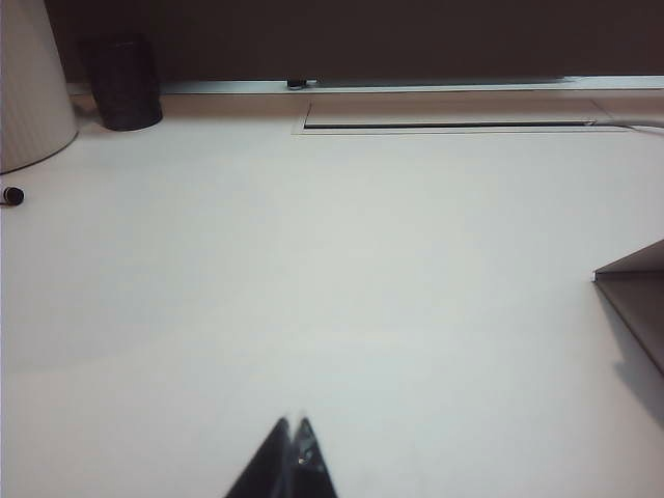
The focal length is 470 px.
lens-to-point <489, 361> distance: 26.5 cm
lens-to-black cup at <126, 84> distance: 55.9 cm
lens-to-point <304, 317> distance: 29.8 cm
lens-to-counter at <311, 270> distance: 34.0 cm
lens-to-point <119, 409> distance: 24.6 cm
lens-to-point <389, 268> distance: 33.9 cm
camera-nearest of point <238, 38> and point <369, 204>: point <369, 204>
